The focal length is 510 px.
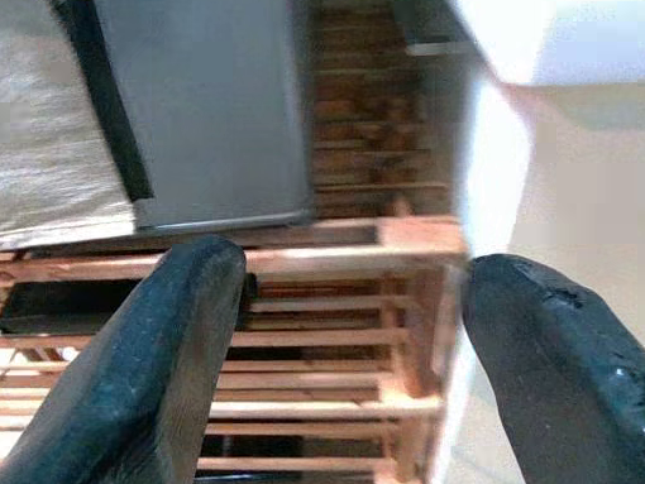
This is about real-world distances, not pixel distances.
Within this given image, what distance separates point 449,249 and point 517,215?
0.187 ft

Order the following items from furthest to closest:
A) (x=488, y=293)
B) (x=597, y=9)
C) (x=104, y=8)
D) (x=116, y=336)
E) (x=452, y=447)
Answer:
1. (x=452, y=447)
2. (x=104, y=8)
3. (x=597, y=9)
4. (x=488, y=293)
5. (x=116, y=336)

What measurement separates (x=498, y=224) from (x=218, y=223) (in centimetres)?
18.2

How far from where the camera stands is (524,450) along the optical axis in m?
0.083

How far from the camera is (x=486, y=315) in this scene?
0.313ft

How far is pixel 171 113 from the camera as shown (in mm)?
292

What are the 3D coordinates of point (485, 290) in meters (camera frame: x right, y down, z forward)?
(0.030, 0.009, 0.095)

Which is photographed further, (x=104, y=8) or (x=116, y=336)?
(x=104, y=8)

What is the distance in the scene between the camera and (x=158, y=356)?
0.207ft

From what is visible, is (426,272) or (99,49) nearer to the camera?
(99,49)

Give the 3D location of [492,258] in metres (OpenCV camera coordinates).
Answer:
(0.031, 0.003, 0.095)

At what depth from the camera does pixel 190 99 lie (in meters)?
0.289

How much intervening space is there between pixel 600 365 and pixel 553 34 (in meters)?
0.175

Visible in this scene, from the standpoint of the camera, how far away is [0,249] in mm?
328

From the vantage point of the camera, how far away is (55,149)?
0.289m

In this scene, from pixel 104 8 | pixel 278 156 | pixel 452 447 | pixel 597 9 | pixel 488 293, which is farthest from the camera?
pixel 452 447

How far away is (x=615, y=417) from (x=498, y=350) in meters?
0.030

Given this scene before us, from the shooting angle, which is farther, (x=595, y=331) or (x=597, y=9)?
(x=597, y=9)

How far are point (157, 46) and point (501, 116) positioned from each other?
0.180 m

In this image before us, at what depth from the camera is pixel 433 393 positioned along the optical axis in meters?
0.417

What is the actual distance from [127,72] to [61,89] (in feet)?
0.115

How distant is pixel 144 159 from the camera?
1.018ft

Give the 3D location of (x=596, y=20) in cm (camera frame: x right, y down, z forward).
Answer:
(10.6, -8.5, 19.4)
